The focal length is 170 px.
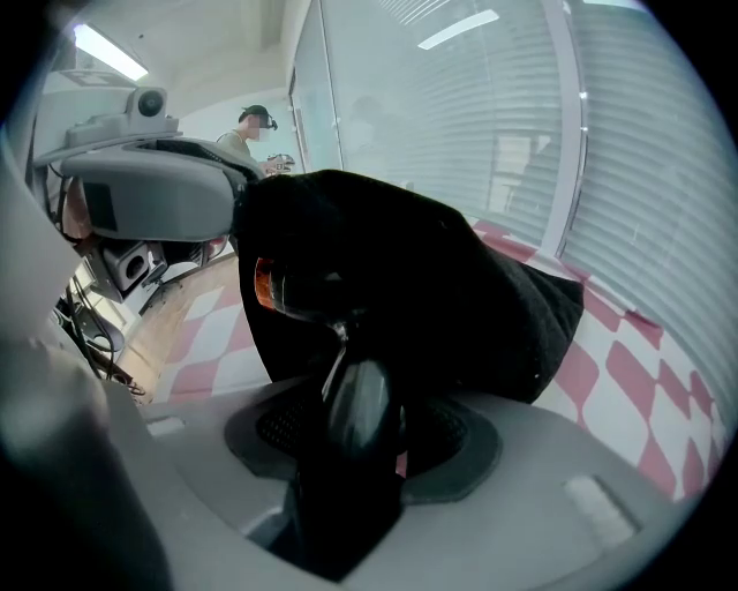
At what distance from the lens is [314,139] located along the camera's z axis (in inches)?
48.20

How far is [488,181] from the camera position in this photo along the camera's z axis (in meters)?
0.301

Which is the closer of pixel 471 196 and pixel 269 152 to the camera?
pixel 471 196

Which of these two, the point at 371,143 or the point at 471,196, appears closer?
the point at 471,196

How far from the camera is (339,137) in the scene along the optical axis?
819 millimetres

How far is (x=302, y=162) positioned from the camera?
231.6 cm

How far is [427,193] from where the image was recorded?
1.572ft

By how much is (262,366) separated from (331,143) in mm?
1342

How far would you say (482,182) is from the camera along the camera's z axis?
1.031 ft

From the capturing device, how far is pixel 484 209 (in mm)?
339

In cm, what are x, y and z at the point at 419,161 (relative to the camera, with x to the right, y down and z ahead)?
(15.4, -40.0, 44.5)

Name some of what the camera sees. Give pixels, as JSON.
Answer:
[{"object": "hair dryer", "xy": [360, 404]}]

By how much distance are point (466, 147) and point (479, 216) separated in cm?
16.8

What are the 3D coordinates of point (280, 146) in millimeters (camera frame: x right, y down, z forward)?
(-1348, -2257, 2046)

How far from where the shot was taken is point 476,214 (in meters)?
0.363

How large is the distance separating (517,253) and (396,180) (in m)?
0.514

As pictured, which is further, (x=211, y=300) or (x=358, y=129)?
(x=358, y=129)

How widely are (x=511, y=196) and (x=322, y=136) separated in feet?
4.644
